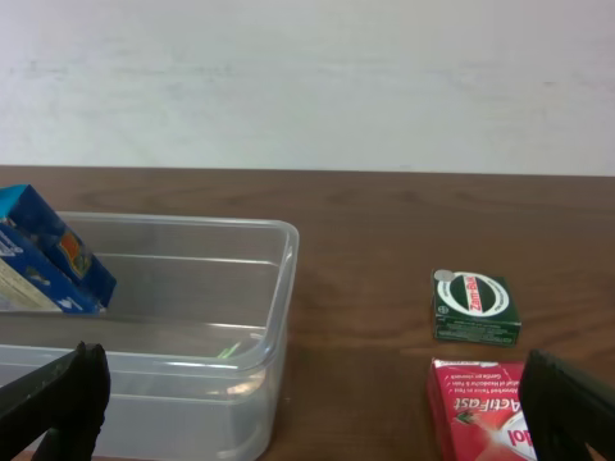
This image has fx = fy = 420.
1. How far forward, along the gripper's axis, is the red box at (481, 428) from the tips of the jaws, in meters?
0.088 meters
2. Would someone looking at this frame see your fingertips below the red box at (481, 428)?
no
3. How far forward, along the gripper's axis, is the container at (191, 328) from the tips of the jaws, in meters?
0.198 meters
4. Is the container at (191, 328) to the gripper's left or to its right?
left
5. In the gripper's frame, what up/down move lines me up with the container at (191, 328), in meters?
down 0.141 meters
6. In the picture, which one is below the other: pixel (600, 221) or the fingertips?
the fingertips
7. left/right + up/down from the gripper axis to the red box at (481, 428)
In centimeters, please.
right 9.1 centimeters, down 12.1 centimeters
